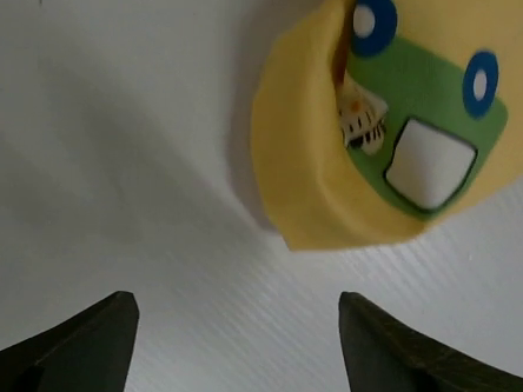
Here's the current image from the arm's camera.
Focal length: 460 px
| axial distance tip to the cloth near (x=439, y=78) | 0.03 m |
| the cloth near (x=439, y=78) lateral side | Right |
